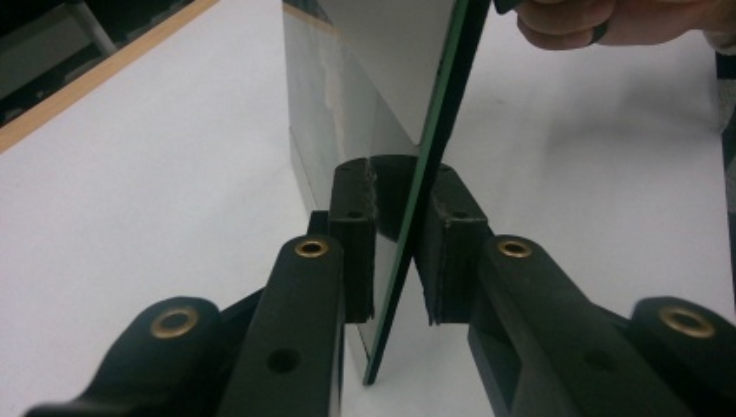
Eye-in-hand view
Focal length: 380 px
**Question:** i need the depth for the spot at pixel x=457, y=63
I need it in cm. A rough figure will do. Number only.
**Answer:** 7

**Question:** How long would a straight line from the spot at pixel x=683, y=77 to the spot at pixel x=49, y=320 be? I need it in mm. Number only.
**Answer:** 435

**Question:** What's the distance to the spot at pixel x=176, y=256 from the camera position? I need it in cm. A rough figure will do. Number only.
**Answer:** 23

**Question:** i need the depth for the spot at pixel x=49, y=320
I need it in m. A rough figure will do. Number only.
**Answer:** 0.21

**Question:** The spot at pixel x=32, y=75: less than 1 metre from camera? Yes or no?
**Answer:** No

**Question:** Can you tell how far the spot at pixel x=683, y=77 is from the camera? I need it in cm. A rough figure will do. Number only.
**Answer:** 27

